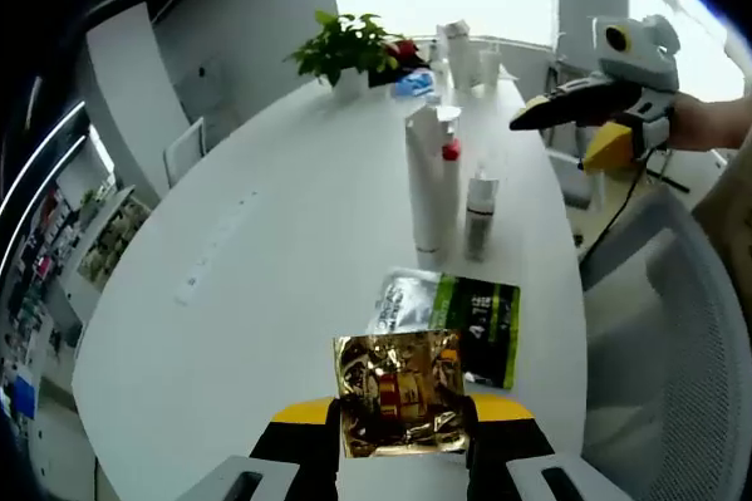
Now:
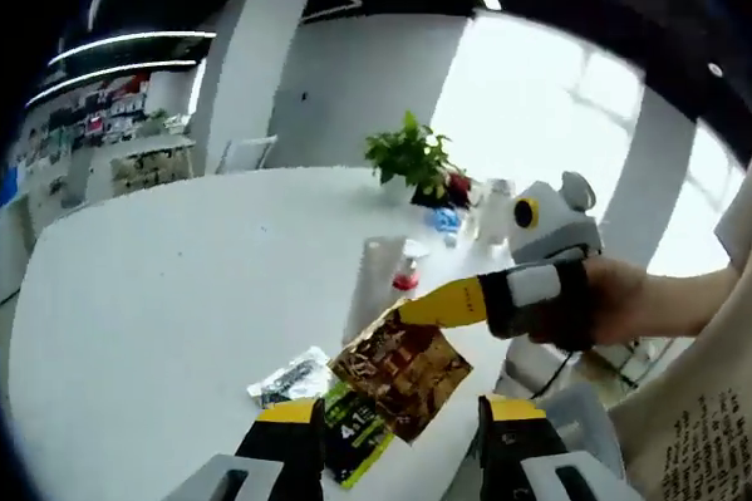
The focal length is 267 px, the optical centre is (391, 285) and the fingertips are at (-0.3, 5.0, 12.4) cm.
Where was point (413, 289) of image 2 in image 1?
[460, 155]
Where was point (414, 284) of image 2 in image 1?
[459, 149]
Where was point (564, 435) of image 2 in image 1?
[659, 243]
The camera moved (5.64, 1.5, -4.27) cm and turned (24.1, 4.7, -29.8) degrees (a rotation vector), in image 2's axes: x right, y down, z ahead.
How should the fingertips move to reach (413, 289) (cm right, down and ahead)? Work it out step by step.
Match in image 1: (460, 155)
Lens distortion: too large to triangulate
Depth ≈ 32.4 cm
Right of the camera = (x − centre x) × depth ÷ focal length = (413 − 391) × 32.4 ÷ 267 = 2.7 cm
Down from the camera = (y − centre y) × depth ÷ focal length = (289 − 285) × 32.4 ÷ 267 = 0.5 cm
Offset = (right, down, depth) − fingertips = (2.7, 0.5, 32.4) − (-0.3, 5.0, 12.4) = (3.0, -4.5, 20.0) cm
Between the fingers? no
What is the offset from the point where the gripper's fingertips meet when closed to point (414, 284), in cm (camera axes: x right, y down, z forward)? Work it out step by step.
Match in image 1: (459, 149)
Lens distortion: too large to triangulate
Depth ≈ 32.2 cm
Right of the camera = (x − centre x) × depth ÷ focal length = (414 − 391) × 32.2 ÷ 267 = 2.8 cm
Down from the camera = (y − centre y) × depth ÷ focal length = (284 − 285) × 32.2 ÷ 267 = -0.1 cm
Offset = (right, down, depth) − fingertips = (2.8, -0.1, 32.2) − (-0.3, 5.0, 12.4) = (3.1, -5.1, 19.8) cm
Between the fingers? no
